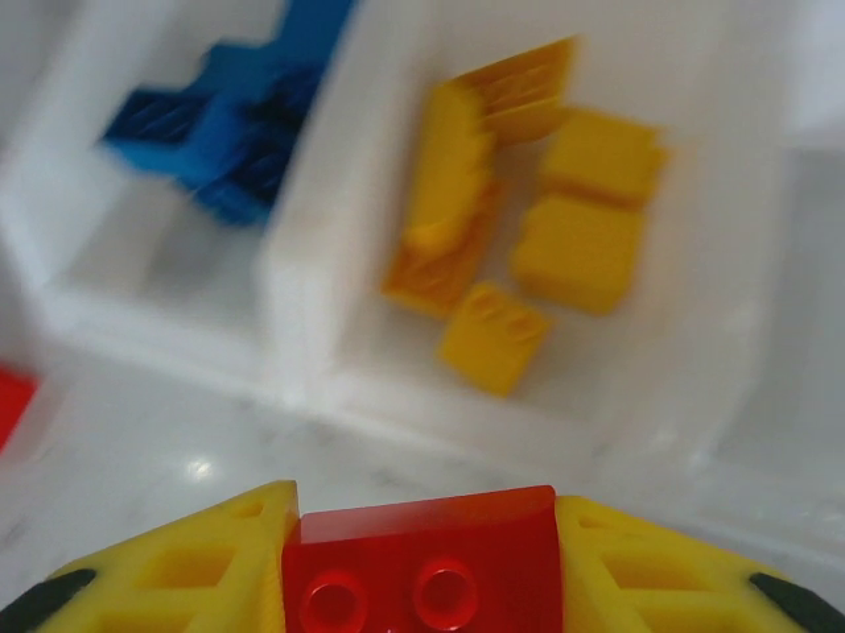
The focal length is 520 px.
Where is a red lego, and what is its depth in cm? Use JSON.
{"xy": [458, 563], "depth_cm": 7.0}
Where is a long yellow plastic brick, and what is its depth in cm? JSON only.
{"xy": [453, 172], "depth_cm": 19.3}
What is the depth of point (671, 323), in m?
0.154
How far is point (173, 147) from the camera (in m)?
0.194
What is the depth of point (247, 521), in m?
0.078
